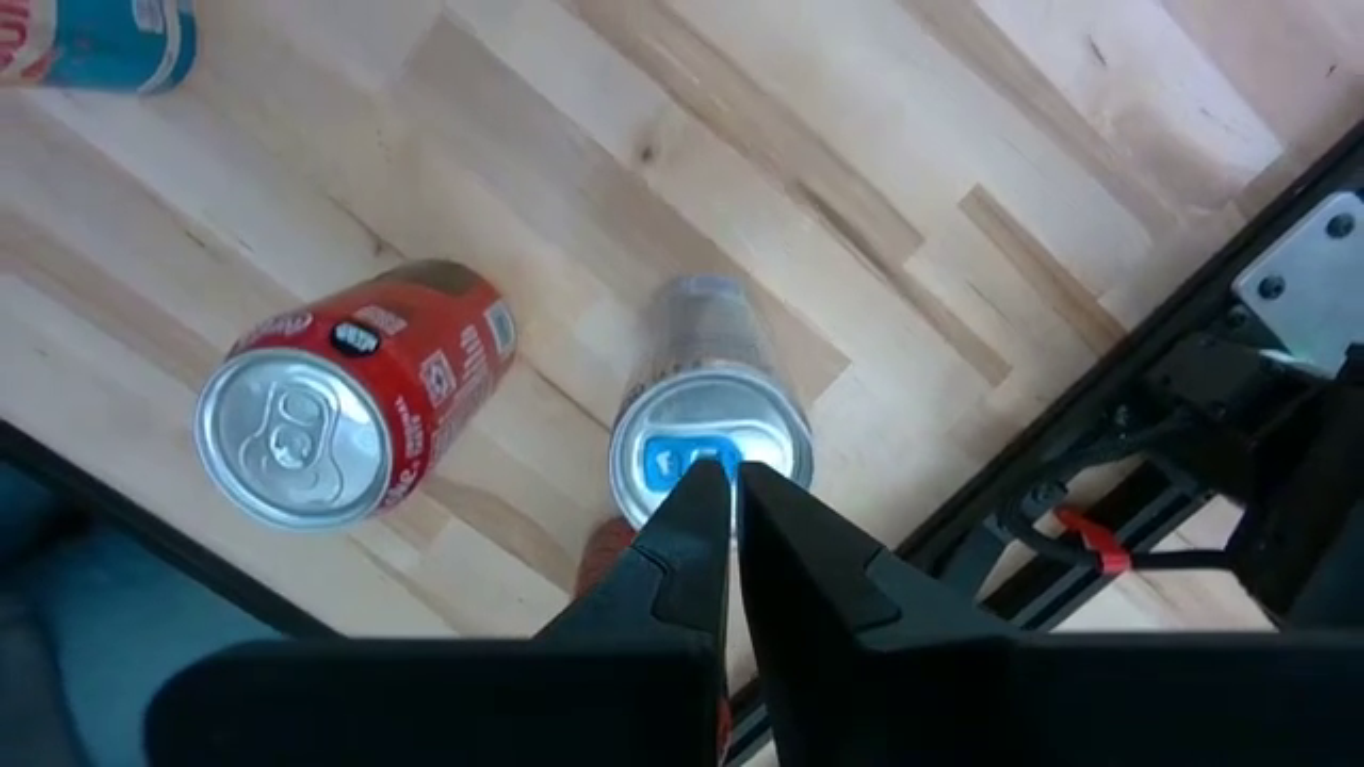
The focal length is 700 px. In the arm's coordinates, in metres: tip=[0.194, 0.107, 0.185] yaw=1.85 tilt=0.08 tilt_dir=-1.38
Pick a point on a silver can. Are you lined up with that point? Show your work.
Silver can: at (710, 437)
Where the gripper would land: (742, 354)
Offset right in the image: about -0.007 m
Offset up in the image: about -0.020 m
Image right, in the arm's axes = (cos(yaw), sin(yaw)) = (cos(1.85), sin(1.85)) = (-0.276, 0.961)
Image up, in the arm's axes = (-sin(yaw), cos(yaw)) = (-0.961, -0.276)
Move = offset right * image right + offset up * image up = -0.007 * (-0.276, 0.961) + (-0.020) * (-0.961, -0.276) = (0.021, -0.001) m
Goal = tip + move = (0.194, 0.107) + (0.021, -0.001) = (0.215, 0.106) m
Length of the move = sqrt(0.021^2 + (-0.001)^2) = 0.021 m
Lined up (within 0.02 m)? 0.021 >= 0.02, so no
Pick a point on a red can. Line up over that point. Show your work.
Red can: at (342, 405)
Where the gripper would land: (742, 354)
Offset right in the image: about -0.108 m
Offset up in the image: about -0.019 m
Image right, in the arm's axes = (cos(yaw), sin(yaw)) = (cos(1.85), sin(1.85)) = (-0.276, 0.961)
Image up, in the arm's axes = (-sin(yaw), cos(yaw)) = (-0.961, -0.276)
Move = offset right * image right + offset up * image up = -0.108 * (-0.276, 0.961) + (-0.019) * (-0.961, -0.276) = (0.048, -0.099) m
Goal = tip + move = (0.194, 0.107) + (0.048, -0.099) = (0.242, 0.008) m
Length of the move = sqrt(0.048^2 + (-0.099)^2) = 0.110 m
Lined up before the move (within 0.02 m)? 0.110 >= 0.02, so no
